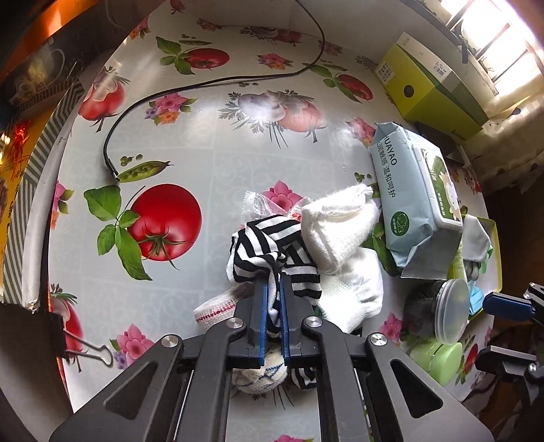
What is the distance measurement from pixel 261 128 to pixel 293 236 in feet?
0.437

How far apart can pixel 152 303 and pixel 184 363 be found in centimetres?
10.2

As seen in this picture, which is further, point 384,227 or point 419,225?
point 384,227

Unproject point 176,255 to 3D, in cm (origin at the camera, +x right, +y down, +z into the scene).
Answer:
(-7.6, 2.2, 15.6)

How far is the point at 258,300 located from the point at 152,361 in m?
0.057

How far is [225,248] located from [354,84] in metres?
0.340

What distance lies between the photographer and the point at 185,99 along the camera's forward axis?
0.194m

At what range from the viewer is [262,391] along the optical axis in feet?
0.372

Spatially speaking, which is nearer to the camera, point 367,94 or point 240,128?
point 240,128

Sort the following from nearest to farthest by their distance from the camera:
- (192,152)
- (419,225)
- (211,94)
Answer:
(419,225)
(192,152)
(211,94)

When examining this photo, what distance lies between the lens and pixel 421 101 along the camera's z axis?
9.25 inches

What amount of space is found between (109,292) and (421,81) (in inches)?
19.81

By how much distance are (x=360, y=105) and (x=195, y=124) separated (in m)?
0.240

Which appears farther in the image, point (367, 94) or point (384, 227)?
point (367, 94)

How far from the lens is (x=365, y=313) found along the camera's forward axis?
5.55 inches

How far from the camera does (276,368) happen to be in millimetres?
115

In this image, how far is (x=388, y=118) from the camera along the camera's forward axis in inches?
10.62

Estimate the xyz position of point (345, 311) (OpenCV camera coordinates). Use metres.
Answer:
(0.054, 0.060, 0.135)

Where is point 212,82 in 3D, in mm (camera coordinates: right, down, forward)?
(-72, -180, 206)

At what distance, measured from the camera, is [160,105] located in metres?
0.186

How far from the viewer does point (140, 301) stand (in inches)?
5.50

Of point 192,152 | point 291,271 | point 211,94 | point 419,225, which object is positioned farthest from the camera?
point 211,94

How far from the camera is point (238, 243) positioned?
0.127 metres
